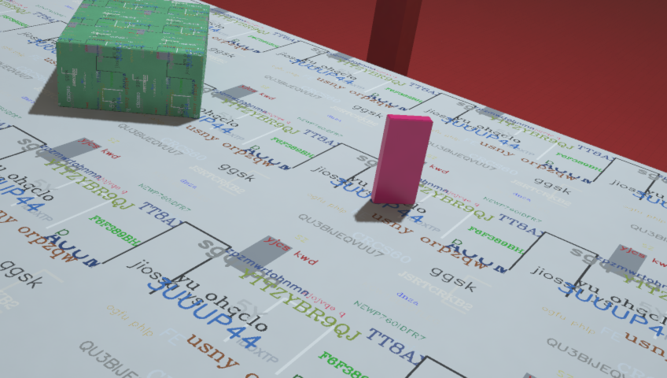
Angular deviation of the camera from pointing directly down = 61 degrees
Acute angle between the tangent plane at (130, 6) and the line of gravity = 90 degrees
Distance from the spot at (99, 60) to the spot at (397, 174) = 23.7 cm
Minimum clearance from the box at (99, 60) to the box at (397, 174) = 16.0 cm
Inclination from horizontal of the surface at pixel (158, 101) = 90 degrees
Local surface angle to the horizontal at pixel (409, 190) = 90 degrees
